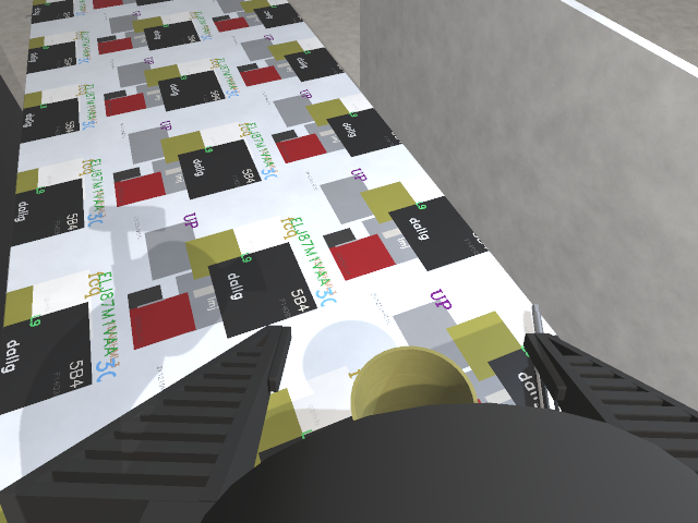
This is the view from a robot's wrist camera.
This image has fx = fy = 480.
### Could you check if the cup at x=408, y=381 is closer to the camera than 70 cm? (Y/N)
Y

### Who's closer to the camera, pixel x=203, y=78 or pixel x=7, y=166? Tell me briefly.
Comparing how far pixel x=203, y=78 and pixel x=7, y=166 are from the camera, the nearer is pixel x=203, y=78.

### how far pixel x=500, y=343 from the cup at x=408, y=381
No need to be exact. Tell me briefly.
As the crow flies, pixel x=500, y=343 to the cup at x=408, y=381 is 13 cm.

